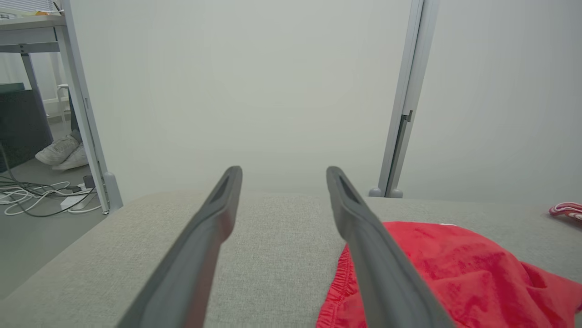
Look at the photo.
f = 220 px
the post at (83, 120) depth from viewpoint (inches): 31.6
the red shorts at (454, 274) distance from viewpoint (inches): 9.6
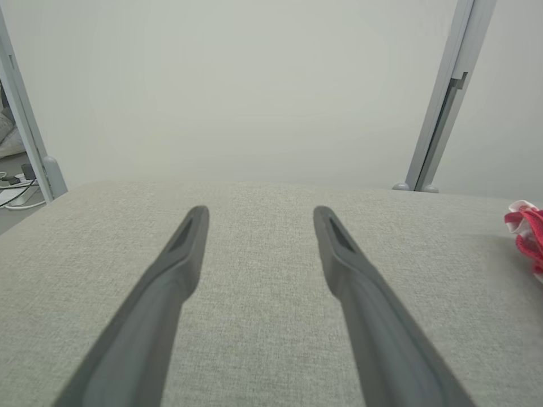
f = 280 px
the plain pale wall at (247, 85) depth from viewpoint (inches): 24.3
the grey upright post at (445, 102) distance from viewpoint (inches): 23.7
